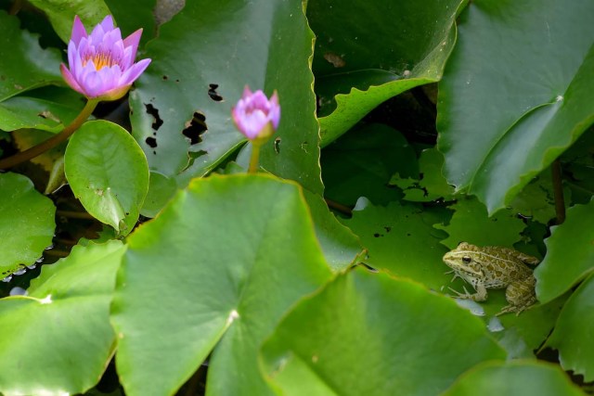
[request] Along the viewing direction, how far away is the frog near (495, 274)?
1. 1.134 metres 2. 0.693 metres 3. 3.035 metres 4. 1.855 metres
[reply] 2
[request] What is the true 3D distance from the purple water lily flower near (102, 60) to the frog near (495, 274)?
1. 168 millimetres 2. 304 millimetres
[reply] 2
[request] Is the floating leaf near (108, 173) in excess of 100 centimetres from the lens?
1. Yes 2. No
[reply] 2
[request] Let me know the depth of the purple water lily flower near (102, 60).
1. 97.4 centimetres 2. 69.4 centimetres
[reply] 2
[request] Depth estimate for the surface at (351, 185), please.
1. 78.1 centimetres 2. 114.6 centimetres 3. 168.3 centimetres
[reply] 1
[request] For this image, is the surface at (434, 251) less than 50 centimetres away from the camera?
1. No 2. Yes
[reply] 1
